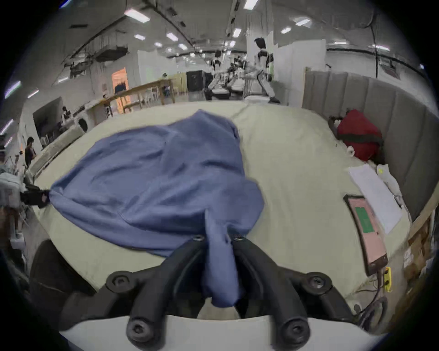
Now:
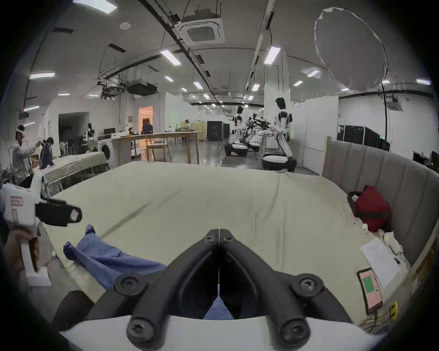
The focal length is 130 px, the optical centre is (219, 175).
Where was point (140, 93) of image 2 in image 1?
[110, 58]
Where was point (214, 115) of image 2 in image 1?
[194, 66]
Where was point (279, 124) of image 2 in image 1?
[259, 63]
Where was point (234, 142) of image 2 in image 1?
[215, 87]
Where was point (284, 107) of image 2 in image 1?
[264, 46]
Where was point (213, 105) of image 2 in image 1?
[192, 55]
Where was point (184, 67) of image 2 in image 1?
[154, 22]
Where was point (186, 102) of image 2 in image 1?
[162, 56]
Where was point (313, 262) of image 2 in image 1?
[271, 170]
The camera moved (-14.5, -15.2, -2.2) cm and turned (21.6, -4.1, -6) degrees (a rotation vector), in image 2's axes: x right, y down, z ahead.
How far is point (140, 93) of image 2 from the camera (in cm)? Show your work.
Match in image 1: (110, 58)
Lens distortion: too large to triangulate
Estimated depth ≈ 534.8 cm
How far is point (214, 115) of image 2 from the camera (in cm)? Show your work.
Match in image 1: (194, 66)
Lens distortion: too large to triangulate
Estimated depth ≈ 780.4 cm
